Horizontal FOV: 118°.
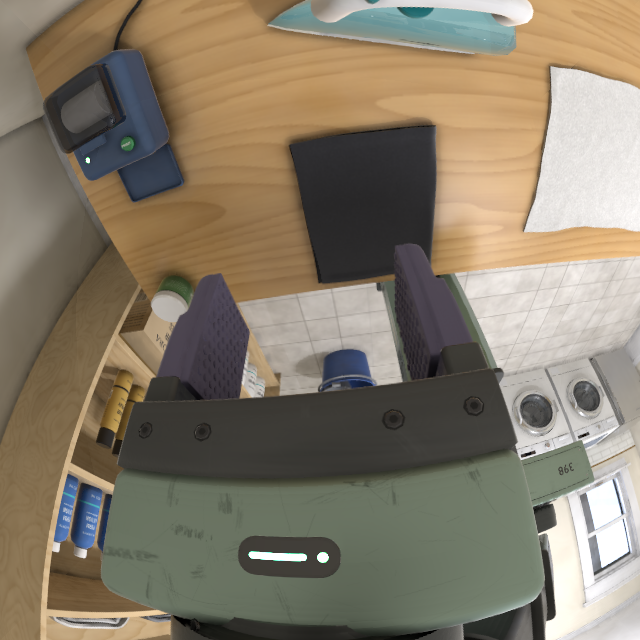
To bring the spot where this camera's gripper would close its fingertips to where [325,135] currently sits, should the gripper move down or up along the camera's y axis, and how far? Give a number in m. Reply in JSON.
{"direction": "up", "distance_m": 0.233}

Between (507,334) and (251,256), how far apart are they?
2.221 meters

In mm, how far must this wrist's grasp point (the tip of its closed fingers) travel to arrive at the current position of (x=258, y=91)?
338

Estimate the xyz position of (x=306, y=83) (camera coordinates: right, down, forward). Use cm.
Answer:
(-1.7, -29.3, 30.7)

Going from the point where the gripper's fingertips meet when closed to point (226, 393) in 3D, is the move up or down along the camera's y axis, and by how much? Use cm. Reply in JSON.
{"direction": "down", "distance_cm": 3.9}

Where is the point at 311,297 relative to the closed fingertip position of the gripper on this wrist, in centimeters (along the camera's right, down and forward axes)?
(-4.6, -11.7, 164.4)

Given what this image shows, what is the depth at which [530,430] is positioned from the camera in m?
2.079

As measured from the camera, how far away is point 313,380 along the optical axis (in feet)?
7.967

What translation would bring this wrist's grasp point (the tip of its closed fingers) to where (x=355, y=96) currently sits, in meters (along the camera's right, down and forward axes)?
(0.048, -0.271, 0.190)

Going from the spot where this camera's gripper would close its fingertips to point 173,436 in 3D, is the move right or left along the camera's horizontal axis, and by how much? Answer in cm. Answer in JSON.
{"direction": "left", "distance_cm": 3.3}

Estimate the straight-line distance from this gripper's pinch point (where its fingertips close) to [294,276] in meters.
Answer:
0.416

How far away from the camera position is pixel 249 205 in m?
0.435

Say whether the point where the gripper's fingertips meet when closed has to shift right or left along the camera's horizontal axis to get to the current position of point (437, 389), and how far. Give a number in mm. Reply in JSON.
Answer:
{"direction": "right", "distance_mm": 28}

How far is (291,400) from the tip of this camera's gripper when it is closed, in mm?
69

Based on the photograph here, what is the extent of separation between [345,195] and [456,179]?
0.566 ft

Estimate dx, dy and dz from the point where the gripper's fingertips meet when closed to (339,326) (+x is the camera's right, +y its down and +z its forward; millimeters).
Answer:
(126, 53, 1832)

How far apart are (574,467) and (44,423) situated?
112.8cm

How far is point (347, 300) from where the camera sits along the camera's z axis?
70.78 inches

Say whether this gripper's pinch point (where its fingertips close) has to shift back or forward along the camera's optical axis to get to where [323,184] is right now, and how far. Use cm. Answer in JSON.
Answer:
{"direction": "forward", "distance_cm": 27.5}

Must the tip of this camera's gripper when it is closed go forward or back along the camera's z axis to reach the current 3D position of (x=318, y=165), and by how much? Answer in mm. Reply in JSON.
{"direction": "forward", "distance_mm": 254}
